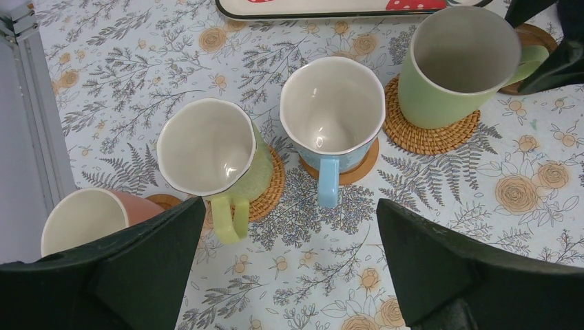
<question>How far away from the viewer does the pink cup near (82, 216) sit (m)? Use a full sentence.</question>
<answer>From where the picture was taken, the pink cup near (82, 216) is about 0.271 metres away.</answer>
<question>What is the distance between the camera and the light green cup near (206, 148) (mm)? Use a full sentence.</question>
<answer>The light green cup near (206, 148) is at a depth of 300 millimetres.</answer>
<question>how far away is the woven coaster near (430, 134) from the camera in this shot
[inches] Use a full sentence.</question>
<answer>The z-distance from the camera to the woven coaster near (430, 134) is 12.8 inches.</answer>
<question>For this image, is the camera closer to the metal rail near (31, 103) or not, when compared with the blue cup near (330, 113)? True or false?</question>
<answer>False</answer>
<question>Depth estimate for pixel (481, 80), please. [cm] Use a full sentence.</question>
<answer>The estimated depth of pixel (481, 80) from the camera is 26.0 centimetres.</answer>
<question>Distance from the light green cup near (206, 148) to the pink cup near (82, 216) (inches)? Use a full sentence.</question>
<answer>A straight line from the pink cup near (82, 216) to the light green cup near (206, 148) would be 5.1 inches long.</answer>
